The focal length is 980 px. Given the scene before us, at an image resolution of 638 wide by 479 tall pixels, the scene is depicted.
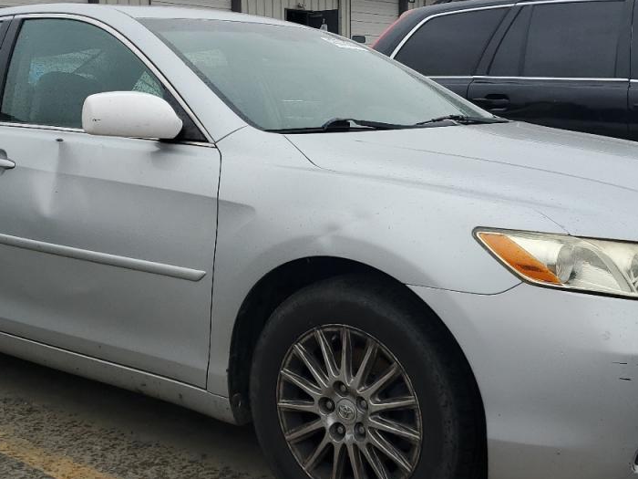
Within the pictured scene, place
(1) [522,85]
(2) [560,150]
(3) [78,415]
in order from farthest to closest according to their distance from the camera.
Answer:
1. (1) [522,85]
2. (3) [78,415]
3. (2) [560,150]

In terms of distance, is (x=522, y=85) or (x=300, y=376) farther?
(x=522, y=85)

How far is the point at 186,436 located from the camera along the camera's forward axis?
3531mm

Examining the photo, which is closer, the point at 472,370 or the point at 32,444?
the point at 472,370

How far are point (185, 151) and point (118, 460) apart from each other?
3.52ft

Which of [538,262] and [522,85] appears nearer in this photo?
[538,262]

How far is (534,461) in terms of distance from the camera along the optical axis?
2.35m

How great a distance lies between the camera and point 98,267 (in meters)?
3.20

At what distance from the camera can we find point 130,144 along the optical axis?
3.20 metres

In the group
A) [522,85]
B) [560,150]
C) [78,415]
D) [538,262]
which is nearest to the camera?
[538,262]

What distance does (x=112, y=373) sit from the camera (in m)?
3.26

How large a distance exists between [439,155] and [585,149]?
1.96 feet

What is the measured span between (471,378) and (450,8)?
4504mm

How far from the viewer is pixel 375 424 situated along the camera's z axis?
2572mm

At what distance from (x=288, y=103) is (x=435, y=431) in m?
1.30

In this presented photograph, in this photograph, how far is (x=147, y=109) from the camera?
2999 millimetres

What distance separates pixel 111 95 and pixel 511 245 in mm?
1377

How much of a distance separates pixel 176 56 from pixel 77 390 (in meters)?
1.56

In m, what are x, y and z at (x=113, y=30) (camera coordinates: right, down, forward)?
(-0.72, -0.74, 3.45)

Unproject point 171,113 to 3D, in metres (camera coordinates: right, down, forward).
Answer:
(-0.45, -0.39, 3.02)

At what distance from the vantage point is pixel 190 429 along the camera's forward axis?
11.8 feet

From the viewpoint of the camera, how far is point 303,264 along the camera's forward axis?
2.75 metres

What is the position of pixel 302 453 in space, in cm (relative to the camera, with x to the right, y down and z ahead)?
(-5, 60, 274)
